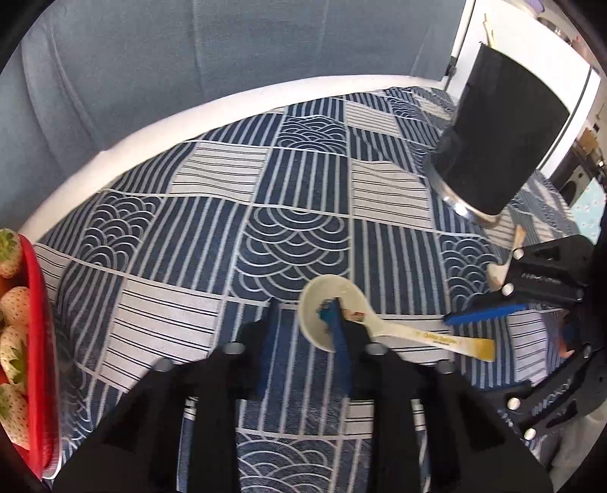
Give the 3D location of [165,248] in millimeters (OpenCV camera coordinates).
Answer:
(-93, 1, 140)

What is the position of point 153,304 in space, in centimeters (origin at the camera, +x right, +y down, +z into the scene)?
(-9.1, 3.5, 11.9)

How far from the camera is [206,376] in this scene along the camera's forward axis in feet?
0.206

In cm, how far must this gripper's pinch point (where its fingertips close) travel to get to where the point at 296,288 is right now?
1.2

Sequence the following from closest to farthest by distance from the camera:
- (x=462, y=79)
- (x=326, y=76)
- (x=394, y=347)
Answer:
(x=394, y=347) → (x=326, y=76) → (x=462, y=79)

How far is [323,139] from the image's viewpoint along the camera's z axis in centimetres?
22.3

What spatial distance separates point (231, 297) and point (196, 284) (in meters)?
0.024

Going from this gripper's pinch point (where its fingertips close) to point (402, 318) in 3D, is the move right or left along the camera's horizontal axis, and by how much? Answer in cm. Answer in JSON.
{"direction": "right", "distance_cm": 6.3}

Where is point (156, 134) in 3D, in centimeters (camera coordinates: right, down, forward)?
(-17.0, -13.2, 21.1)

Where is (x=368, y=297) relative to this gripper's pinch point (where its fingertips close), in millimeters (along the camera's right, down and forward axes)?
(41, -3, 7)

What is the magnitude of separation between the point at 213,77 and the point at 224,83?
0.019 meters

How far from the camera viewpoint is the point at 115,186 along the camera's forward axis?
16.5 cm

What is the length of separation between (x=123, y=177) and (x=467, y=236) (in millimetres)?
331

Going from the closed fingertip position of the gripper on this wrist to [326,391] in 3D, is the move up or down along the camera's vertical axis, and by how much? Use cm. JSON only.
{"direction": "down", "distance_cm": 4.2}

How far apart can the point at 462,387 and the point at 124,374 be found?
6.52 inches

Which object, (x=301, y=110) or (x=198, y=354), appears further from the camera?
(x=301, y=110)

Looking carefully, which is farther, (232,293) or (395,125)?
(395,125)

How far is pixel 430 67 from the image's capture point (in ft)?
1.493

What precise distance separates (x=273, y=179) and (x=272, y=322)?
12.0cm

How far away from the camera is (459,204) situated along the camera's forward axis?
18.8cm

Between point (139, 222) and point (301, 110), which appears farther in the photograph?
point (301, 110)

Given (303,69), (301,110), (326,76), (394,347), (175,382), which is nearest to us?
(175,382)

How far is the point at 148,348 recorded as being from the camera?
0.105 m

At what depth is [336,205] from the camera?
0.175 m

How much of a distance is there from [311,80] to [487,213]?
0.328 metres

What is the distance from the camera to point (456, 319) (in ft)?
0.401

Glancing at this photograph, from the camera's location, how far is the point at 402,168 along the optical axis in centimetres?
21.4
